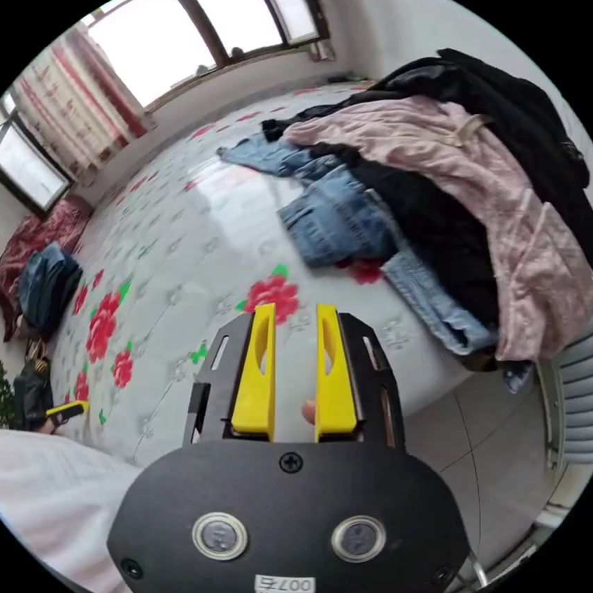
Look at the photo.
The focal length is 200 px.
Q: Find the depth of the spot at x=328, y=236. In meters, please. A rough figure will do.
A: The camera is 0.24 m from the spot at x=328, y=236.
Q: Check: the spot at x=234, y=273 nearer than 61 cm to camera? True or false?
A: true
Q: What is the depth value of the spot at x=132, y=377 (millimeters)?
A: 242 mm, roughly.
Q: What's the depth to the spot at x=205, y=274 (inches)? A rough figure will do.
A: Looks like 12 in.
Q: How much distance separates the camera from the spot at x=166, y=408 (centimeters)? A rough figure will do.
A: Around 21 cm.
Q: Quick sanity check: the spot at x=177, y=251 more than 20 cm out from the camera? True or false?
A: true
